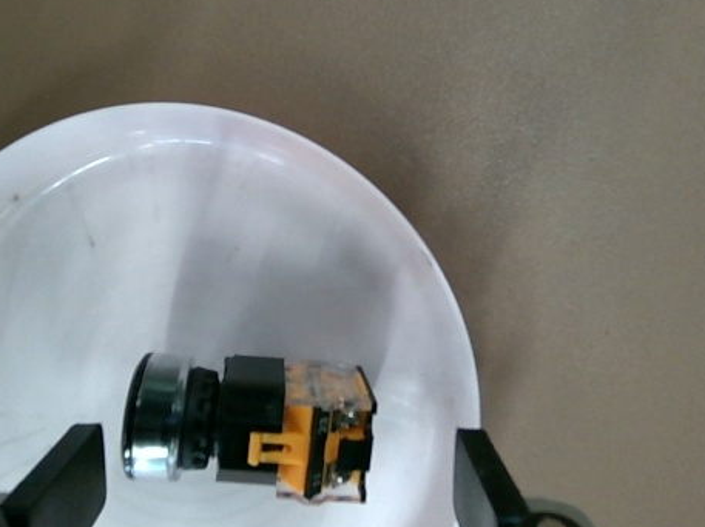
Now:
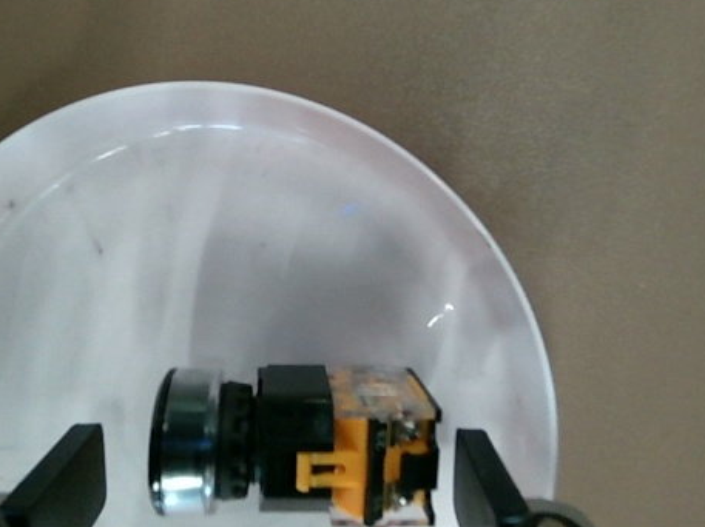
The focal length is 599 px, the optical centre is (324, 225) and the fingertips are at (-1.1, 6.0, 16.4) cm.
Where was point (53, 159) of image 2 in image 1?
[55, 161]
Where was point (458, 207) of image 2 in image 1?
[407, 229]
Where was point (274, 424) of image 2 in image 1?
[232, 407]
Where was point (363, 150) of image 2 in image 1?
[328, 173]
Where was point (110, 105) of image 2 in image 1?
[108, 118]
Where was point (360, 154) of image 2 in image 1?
[325, 177]
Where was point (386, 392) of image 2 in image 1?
[333, 385]
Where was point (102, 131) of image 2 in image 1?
[100, 140]
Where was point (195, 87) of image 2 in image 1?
[184, 108]
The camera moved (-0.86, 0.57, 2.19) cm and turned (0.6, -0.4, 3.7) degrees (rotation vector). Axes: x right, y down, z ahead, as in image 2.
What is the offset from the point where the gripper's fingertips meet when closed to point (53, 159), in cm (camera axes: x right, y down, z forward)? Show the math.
Same point in image 1: (55, 161)
Lens distortion: small
Without the rotation = (55, 161) rotated by (-0.6, 0.4, -3.7) degrees = (57, 185)
Disparity in y = 185 - 159 = 26 px
Pixels from centre = 185 - 225 = -40 px
Depth = (focal length * move down - pixels from centre * move ahead) / disparity = (599 * 0.57 - (-40) * 2.19) / 26 = (341.43 - (-87.6)) / 26 = 429.03 / 26 = 16.5 cm
Right of the camera = (x - centre x) * depth / focal length = (53 - 324) * 16.5 / 599 = -7.5 cm
Down from the camera = (y - centre y) * depth / focal length = (159 - 225) * 16.5 / 599 = -1.8 cm
Offset = (right, down, depth) - fingertips = (-7.5, -1.8, 16.5) - (-1.1, 6.0, 16.4) = (-6.4, -7.8, 0.1) cm
If I closed now, would that point be between the fingertips? no
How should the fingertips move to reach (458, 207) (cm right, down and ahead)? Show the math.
Same point in image 1: (407, 229)
Lens distortion: small
Without the rotation = (407, 229) rotated by (-0.6, 0.4, -3.7) degrees = (412, 230)
Disparity in x = 412 - 458 = -46 px
Pixels from centre = 412 - 324 = 88 px
Depth = (focal length * move right - pixels from centre * move ahead) / disparity = (599 * (-0.86) - 88 * 2.19) / (-46) = (-515.14 - 192.72) / (-46) = -707.86 / (-46) = 15.4 cm
Right of the camera = (x - centre x) * depth / focal length = (458 - 324) * 15.4 / 599 = 3.4 cm
Down from the camera = (y - centre y) * depth / focal length = (207 - 225) * 15.4 / 599 = -0.5 cm
Offset = (right, down, depth) - fingertips = (3.4, -0.5, 15.4) - (-1.1, 6.0, 16.4) = (4.5, -6.5, -1.0) cm
If I closed now, would that point be between the fingertips? no
